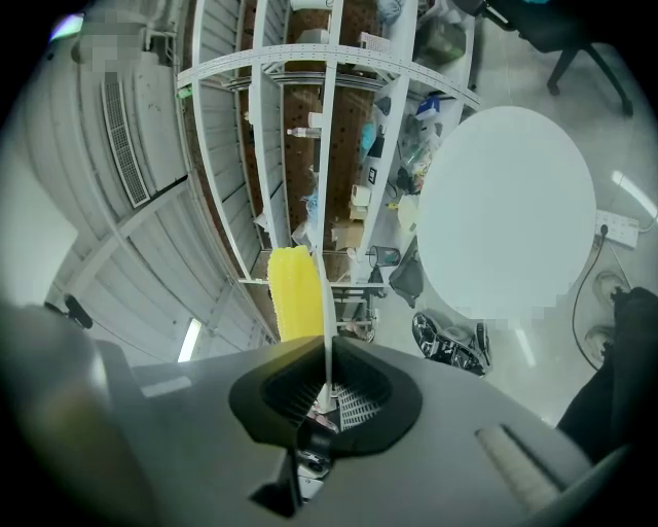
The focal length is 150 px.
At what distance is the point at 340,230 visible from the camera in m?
1.292

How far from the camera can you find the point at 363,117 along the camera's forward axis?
3.582ft

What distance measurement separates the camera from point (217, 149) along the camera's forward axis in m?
0.871

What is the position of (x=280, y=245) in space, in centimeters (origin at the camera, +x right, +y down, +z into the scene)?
(-52.2, -16.4, 154.1)

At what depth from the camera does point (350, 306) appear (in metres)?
3.241

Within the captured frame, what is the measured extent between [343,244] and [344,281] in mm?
597

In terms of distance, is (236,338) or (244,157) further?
(236,338)

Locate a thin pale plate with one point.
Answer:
(327, 308)

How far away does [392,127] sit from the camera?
738mm

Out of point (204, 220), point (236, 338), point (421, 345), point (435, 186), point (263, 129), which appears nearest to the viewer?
point (435, 186)

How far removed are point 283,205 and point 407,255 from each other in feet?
4.729

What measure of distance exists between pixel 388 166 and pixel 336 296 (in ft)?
7.234

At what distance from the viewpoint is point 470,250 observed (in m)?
0.289

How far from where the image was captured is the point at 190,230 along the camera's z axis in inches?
66.75

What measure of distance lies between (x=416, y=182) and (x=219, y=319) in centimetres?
318.7

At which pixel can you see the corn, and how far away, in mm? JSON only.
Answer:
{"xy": [294, 292], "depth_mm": 124}

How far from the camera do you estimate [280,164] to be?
131.8 cm

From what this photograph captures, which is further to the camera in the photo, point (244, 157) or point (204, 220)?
point (204, 220)

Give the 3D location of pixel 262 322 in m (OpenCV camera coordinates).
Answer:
(-1.792, 1.601, 3.721)
